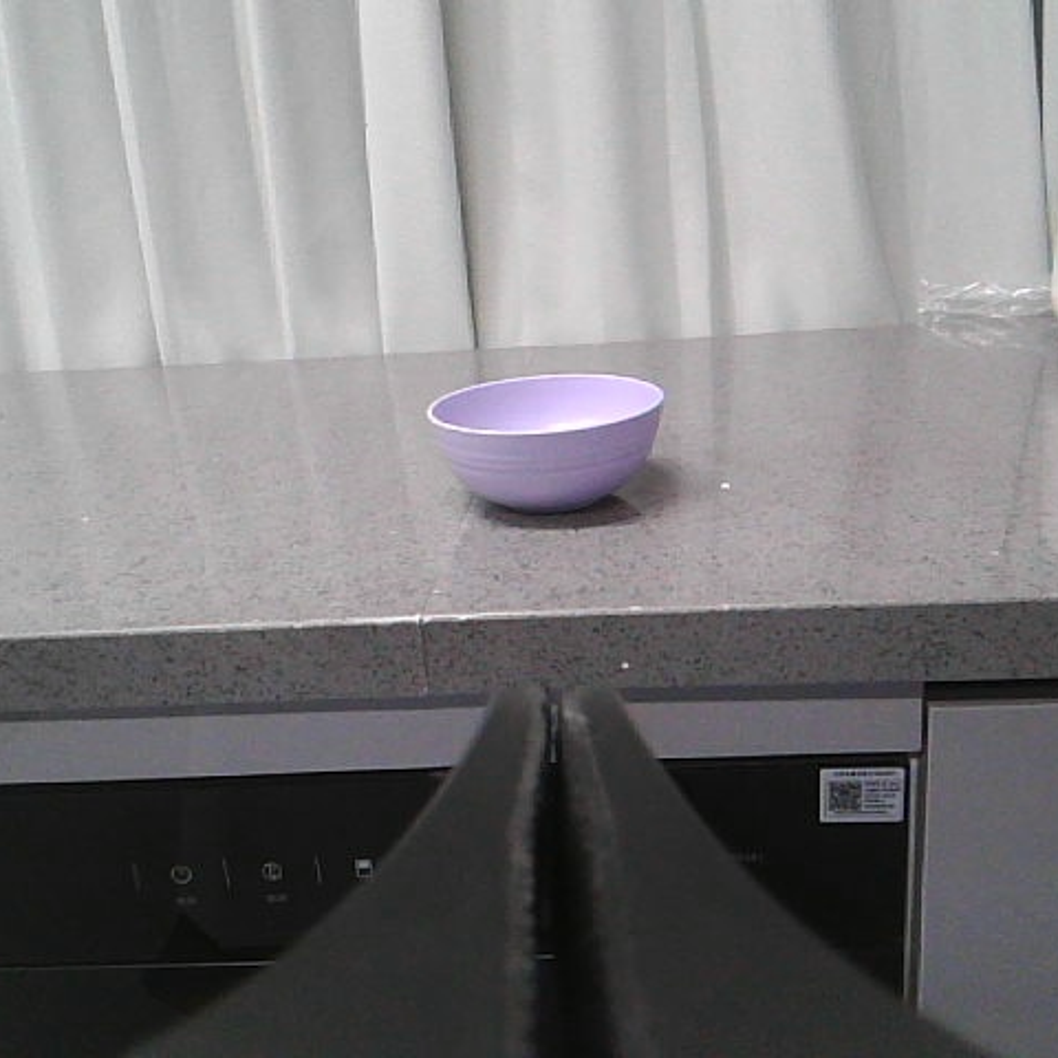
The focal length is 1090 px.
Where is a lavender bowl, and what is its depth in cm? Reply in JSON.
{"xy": [541, 441], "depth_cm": 55.0}
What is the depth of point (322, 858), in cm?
55.2
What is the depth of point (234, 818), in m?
0.546
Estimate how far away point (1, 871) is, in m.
0.564
